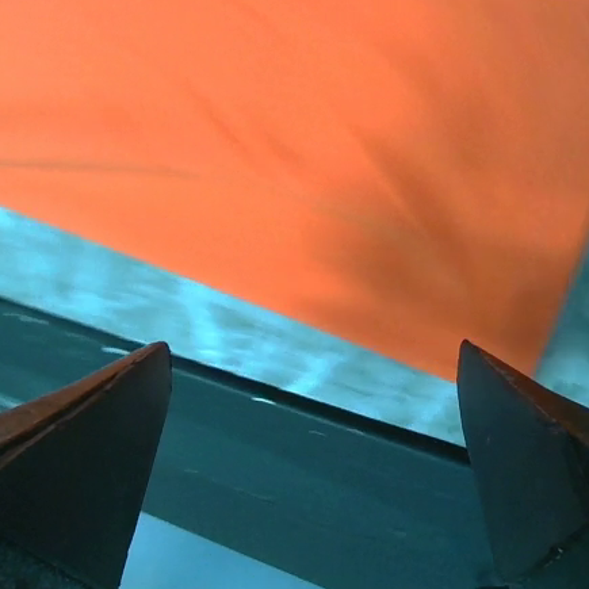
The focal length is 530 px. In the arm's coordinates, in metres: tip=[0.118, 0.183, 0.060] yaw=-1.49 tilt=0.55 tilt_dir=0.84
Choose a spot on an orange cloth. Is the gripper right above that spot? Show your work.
Orange cloth: at (378, 155)
Where the gripper would land: (368, 286)
Gap right in the picture: about 0.002 m
Gap up in the picture: about 0.046 m
Picture right, in the arm's axes = (cos(yaw), sin(yaw)) = (cos(-1.49), sin(-1.49)) = (0.081, -0.997)
Picture up, in the arm's axes = (-sin(yaw), cos(yaw)) = (0.997, 0.081)
Move = gap right * picture right + gap up * picture up = 0.002 * (0.081, -0.997) + 0.046 * (0.997, 0.081) = (0.046, 0.002) m
New position = tip + move = (0.118, 0.183) + (0.046, 0.002) = (0.164, 0.185) m
Length of the move = sqrt(0.046^2 + 0.002^2) = 0.046 m
Lined up (within 0.02 m)? 0.046 >= 0.02, so no
